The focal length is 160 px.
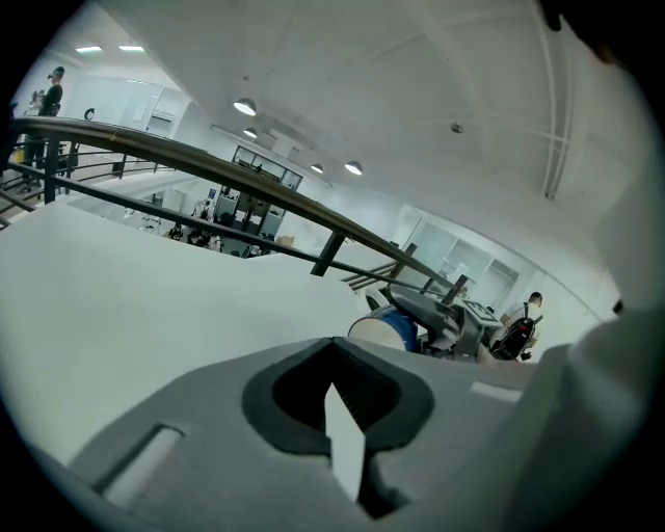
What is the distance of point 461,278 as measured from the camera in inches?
99.86

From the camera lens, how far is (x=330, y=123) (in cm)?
343.5

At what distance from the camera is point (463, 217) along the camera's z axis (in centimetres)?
269.8

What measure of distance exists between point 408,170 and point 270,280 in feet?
14.767

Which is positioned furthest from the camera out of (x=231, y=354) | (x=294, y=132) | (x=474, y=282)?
(x=294, y=132)

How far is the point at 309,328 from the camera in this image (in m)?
0.364

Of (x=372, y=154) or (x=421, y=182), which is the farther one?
(x=372, y=154)

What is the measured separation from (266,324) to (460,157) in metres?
4.273

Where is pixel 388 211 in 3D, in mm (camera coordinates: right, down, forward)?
(1664, -1585, 4464)

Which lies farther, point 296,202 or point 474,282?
point 474,282

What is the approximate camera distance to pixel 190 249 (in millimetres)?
350

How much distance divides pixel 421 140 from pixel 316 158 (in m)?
4.147

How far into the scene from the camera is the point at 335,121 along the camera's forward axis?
329.6 centimetres

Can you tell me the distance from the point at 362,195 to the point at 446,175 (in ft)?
8.839

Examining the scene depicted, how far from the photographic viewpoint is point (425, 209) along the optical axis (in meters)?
3.341

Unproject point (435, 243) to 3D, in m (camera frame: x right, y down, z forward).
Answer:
(3.281, -0.644, 4.465)

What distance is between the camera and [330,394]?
239mm
